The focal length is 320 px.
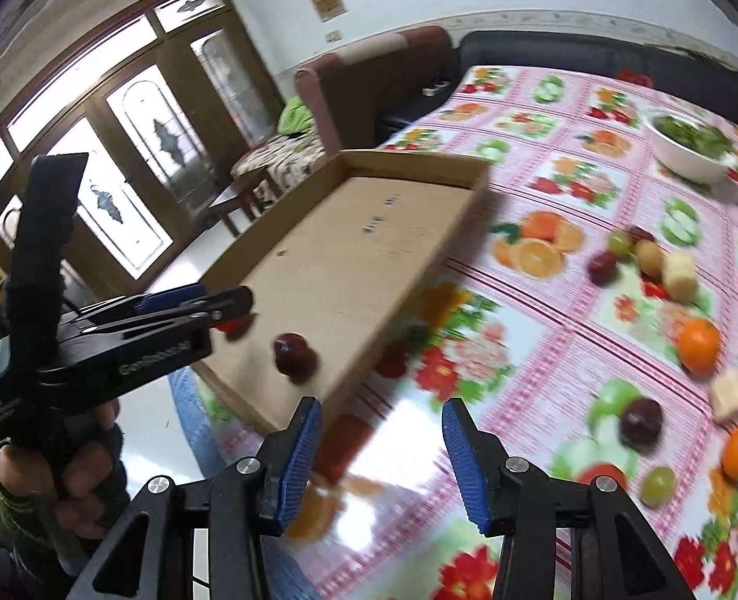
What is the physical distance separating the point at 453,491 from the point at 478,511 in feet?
0.302

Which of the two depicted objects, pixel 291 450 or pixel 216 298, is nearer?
pixel 291 450

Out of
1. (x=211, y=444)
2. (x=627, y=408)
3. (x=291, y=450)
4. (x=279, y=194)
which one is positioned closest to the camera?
(x=291, y=450)

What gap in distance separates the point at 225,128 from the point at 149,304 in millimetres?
3215

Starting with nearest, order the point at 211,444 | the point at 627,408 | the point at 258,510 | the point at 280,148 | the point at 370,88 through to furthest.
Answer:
the point at 258,510, the point at 627,408, the point at 211,444, the point at 370,88, the point at 280,148

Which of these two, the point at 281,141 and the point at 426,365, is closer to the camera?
the point at 426,365

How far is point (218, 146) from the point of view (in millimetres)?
2623

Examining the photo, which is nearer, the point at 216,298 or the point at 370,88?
the point at 216,298

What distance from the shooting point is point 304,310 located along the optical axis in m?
0.261

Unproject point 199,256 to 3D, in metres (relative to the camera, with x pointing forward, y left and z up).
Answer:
(2.491, 1.490, 0.407)

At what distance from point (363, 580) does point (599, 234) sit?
30.6 cm

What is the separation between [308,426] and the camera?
0.318ft

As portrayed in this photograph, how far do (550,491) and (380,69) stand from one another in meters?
1.628

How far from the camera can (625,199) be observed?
23.1 centimetres

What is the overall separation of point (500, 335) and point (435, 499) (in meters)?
0.112

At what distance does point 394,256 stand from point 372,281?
0.106 feet

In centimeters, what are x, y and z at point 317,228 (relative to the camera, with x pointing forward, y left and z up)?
(34.0, 5.6, 7.9)

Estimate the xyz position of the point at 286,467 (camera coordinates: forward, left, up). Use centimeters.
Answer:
(7.5, 2.3, -4.5)

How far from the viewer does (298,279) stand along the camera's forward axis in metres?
0.290

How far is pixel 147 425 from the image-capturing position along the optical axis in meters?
1.424

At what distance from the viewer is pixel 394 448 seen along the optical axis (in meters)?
0.169

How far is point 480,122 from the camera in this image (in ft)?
1.361

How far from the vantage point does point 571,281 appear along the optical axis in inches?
7.93
